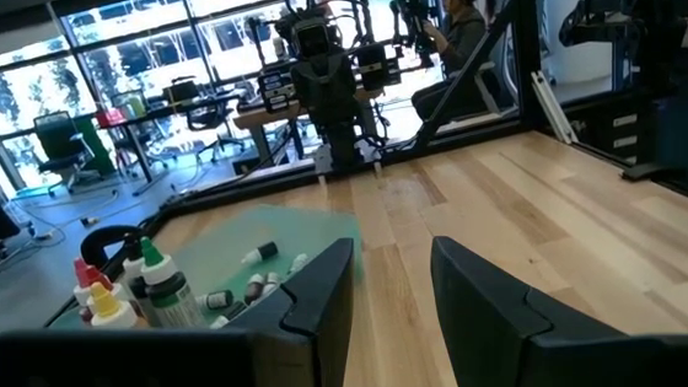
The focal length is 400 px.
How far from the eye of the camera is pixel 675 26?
691 mm

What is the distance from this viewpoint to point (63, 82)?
4.209 meters

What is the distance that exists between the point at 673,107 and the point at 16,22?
533.2cm

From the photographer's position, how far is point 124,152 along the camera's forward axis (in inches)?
175.42

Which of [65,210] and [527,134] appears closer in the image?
[527,134]

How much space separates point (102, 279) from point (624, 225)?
500 mm

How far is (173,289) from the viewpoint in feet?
1.188

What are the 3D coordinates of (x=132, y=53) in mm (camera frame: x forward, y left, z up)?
(4152, 2187, 1450)

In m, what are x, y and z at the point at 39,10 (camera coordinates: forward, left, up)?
(4.018, 3.024, 1.826)

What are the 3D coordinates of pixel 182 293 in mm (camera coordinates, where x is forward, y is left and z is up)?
(368, 147, -90)

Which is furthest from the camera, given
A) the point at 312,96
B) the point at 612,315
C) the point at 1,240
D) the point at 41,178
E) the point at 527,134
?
the point at 41,178

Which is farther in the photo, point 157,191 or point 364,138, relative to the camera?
point 157,191

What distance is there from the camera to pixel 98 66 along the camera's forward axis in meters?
4.183

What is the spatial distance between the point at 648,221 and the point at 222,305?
0.451 metres

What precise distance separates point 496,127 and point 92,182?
494.0cm

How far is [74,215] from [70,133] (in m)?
1.051

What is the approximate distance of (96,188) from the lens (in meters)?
4.575

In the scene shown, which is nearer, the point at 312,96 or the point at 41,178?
the point at 312,96

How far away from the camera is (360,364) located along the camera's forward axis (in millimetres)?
323

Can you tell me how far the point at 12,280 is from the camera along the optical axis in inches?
115.07

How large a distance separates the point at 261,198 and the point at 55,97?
15.163 ft

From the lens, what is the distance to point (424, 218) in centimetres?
52.9

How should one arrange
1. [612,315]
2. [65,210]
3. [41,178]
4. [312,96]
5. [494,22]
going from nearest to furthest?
[612,315] → [312,96] → [494,22] → [65,210] → [41,178]
